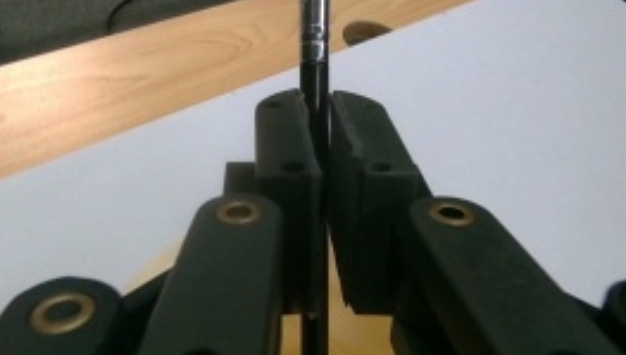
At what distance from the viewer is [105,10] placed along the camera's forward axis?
142.1cm

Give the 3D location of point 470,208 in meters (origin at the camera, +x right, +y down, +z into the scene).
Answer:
(0.025, 0.005, 0.082)

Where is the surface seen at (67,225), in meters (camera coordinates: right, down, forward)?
(-0.109, 0.021, 0.223)

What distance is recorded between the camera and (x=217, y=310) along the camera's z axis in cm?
6.0

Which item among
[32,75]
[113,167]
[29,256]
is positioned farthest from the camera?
[32,75]

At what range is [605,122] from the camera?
36.2cm

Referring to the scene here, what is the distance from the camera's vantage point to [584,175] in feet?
1.054

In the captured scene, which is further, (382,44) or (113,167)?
(382,44)

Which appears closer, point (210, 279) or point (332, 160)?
point (210, 279)

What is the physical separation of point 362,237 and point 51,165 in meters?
0.204

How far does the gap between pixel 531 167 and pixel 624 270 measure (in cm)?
7.4

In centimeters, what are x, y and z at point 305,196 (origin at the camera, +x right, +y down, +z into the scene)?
(-0.1, 0.3, 8.8)

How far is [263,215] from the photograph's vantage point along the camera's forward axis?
0.258 feet

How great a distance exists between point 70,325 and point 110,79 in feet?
0.930

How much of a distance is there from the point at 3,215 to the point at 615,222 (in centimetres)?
31.8

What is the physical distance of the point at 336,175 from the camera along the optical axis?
101 millimetres

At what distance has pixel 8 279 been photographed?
0.202 metres

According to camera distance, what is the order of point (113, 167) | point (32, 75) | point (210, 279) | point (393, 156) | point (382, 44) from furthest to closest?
point (382, 44)
point (32, 75)
point (113, 167)
point (393, 156)
point (210, 279)

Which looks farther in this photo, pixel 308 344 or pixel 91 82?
pixel 91 82

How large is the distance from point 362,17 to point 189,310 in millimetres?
394

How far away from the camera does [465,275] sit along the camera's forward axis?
67 mm

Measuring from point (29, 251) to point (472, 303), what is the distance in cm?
20.4

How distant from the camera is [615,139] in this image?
1.156ft
